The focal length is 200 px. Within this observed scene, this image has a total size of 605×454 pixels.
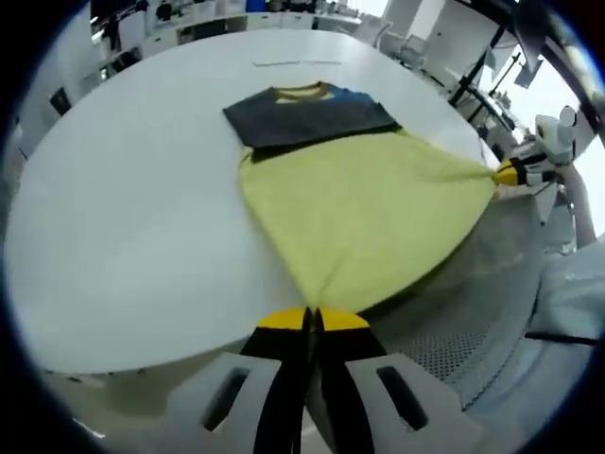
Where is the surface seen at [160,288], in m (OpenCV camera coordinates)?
(-0.173, 0.076, 0.174)

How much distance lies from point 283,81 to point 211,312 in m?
0.475

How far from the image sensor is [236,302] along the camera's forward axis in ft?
0.619

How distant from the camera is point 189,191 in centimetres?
23.1

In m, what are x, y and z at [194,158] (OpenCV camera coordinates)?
(-0.175, -0.096, 0.255)

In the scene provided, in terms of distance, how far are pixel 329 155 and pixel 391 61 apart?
2.931ft

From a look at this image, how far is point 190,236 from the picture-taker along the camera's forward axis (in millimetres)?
207

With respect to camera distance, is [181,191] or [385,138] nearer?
[181,191]

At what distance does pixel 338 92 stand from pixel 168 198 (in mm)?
404

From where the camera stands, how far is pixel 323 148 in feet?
0.883

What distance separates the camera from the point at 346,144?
0.916ft

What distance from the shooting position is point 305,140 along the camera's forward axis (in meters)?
0.278

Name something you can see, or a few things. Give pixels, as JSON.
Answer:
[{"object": "white round table", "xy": [124, 180]}, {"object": "yellow garment", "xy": [364, 203]}]

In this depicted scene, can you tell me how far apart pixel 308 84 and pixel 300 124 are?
7.41 inches

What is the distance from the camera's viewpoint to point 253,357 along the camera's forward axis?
0.062 meters

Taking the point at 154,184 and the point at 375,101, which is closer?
the point at 154,184

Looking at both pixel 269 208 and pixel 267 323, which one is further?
pixel 269 208

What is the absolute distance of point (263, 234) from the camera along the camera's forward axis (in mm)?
226
